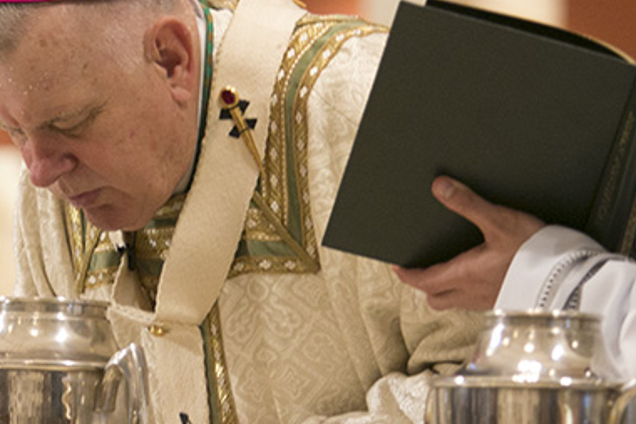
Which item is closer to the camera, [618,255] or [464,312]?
[618,255]

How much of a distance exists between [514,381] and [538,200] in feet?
3.59

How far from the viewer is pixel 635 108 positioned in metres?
4.02

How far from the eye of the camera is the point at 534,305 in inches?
155

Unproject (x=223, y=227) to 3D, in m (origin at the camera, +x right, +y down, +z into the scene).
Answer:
(-0.14, 0.02, 5.43)

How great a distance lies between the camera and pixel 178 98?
5400 millimetres

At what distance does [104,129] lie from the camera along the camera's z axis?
5235 mm

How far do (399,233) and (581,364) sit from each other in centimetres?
121

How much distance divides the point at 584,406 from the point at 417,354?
2080mm

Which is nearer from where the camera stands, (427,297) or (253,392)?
(427,297)

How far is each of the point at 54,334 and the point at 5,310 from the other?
6cm

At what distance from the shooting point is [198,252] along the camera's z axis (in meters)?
5.42

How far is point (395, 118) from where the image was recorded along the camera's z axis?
4.18 meters

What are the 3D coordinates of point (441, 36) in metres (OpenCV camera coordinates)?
(0.13, -0.19, 4.03)

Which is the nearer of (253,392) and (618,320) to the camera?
(618,320)

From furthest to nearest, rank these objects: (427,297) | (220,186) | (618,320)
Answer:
(220,186)
(427,297)
(618,320)

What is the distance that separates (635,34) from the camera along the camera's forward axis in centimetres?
1857

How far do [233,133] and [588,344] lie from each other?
2.27 metres

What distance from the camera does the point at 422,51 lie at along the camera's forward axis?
4.06m

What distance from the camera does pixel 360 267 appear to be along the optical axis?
17.5 feet

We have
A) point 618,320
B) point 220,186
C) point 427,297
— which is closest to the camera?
point 618,320

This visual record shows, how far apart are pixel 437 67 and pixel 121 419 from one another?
575mm

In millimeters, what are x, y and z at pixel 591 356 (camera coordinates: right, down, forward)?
(239, 126, 3253)
